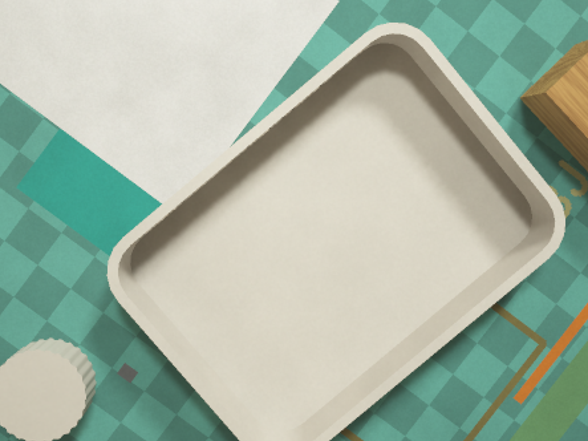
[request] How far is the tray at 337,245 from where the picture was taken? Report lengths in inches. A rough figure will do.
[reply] approx. 10in
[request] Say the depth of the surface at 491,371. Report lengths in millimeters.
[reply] approx. 260mm
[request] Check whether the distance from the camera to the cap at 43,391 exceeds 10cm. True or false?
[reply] true
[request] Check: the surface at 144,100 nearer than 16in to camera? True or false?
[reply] true
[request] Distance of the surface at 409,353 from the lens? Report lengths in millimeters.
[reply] approx. 240mm
